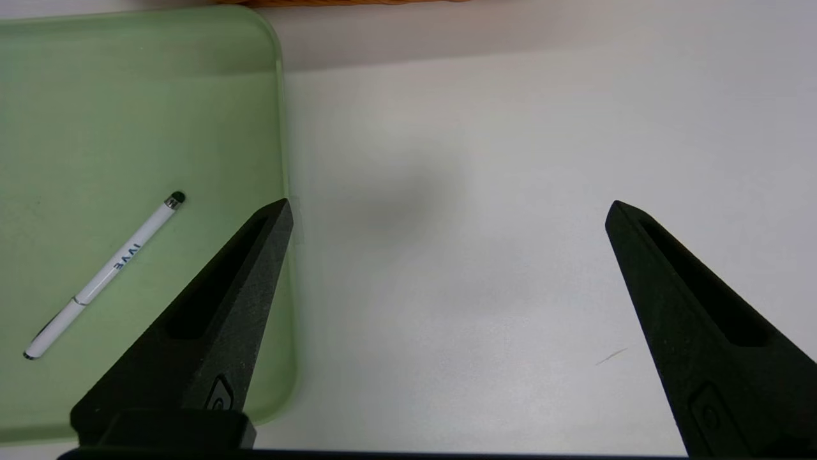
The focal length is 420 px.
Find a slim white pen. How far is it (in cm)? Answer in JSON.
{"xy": [106, 274], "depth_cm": 26.2}
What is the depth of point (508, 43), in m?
0.28
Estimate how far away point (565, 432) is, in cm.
26.6
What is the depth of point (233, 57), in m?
0.28
